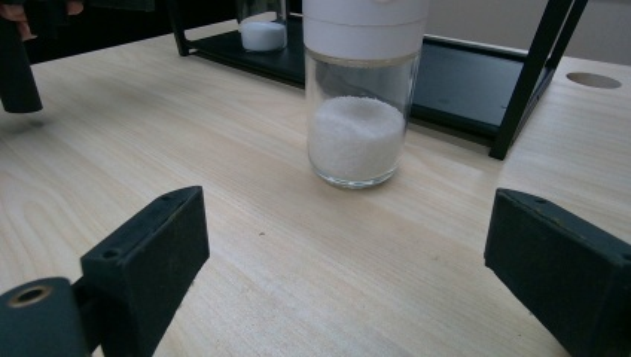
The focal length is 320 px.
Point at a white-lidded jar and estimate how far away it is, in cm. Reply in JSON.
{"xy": [365, 33], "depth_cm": 13.8}
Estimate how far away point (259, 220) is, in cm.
18.0
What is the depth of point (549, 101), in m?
0.31
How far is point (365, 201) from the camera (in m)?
0.19
